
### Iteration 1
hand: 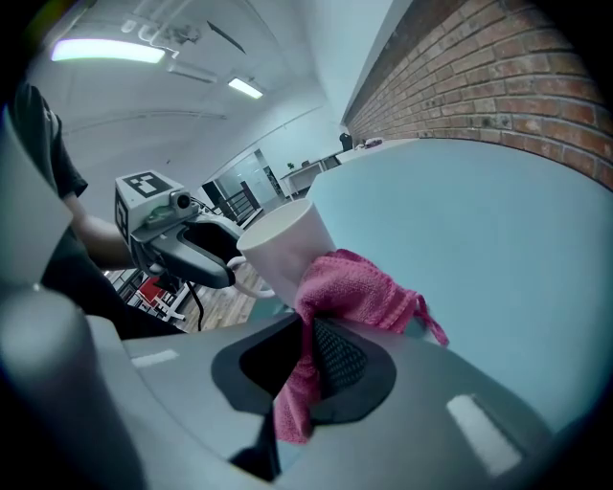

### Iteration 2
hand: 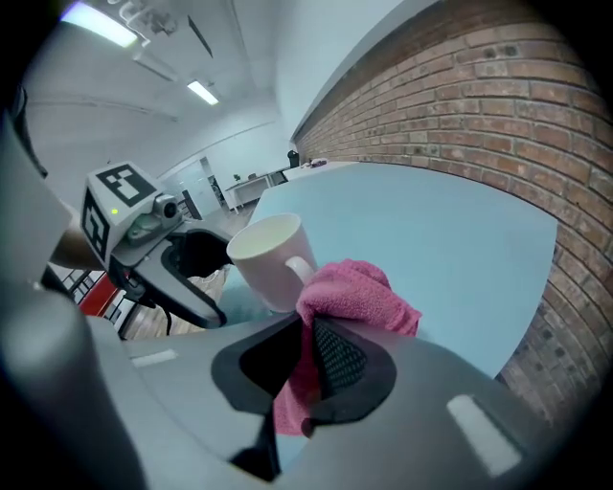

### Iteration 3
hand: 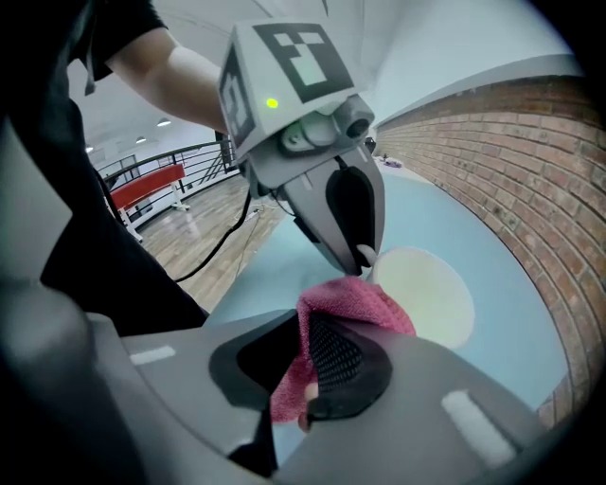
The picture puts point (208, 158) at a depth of 300 centimetres.
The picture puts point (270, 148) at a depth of 8 centimetres.
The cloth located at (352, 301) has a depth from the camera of 7 centimetres.
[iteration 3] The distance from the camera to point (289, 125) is 7 centimetres.
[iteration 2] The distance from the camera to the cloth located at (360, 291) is 8 centimetres.
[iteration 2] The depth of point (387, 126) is 61 centimetres.
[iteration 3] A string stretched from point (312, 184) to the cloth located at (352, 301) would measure 8 centimetres.
